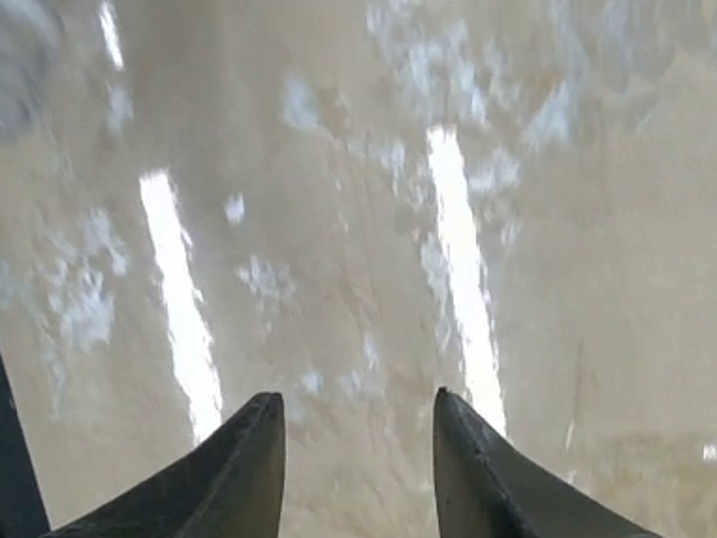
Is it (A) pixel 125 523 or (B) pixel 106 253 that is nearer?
(A) pixel 125 523

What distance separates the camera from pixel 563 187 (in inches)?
11.85

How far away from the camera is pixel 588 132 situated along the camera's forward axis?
299mm

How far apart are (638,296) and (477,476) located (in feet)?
0.767

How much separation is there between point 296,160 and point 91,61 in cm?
8.8

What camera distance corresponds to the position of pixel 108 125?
29.5 centimetres

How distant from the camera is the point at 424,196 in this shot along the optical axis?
0.985ft

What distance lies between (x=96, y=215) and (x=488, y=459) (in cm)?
23.6

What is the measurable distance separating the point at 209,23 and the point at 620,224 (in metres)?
0.182

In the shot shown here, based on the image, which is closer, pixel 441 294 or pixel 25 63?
pixel 25 63

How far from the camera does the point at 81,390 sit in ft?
1.002

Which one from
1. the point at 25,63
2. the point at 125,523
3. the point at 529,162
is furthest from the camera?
the point at 529,162

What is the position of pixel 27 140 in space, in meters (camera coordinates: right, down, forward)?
(-0.130, -0.050, 0.294)

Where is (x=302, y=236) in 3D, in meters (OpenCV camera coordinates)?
(-0.023, -0.013, 0.301)

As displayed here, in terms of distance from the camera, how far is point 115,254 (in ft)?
0.984

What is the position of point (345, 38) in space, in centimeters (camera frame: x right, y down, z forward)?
(-0.5, -8.9, 29.3)

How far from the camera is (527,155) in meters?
0.299

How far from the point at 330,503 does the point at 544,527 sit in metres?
0.248

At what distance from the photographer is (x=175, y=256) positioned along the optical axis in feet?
0.986

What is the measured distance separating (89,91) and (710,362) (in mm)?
277

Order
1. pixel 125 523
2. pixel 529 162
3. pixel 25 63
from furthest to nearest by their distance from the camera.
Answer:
pixel 529 162, pixel 25 63, pixel 125 523

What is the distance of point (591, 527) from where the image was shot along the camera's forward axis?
3.06 inches

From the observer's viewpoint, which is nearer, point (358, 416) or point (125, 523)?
point (125, 523)
